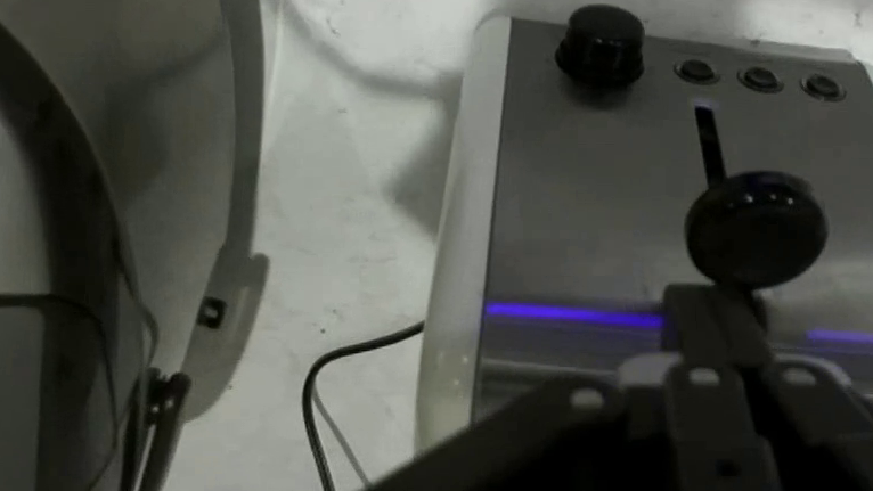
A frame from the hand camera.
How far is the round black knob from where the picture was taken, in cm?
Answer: 19.1 cm.
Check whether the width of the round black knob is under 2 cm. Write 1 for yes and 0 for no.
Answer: 0
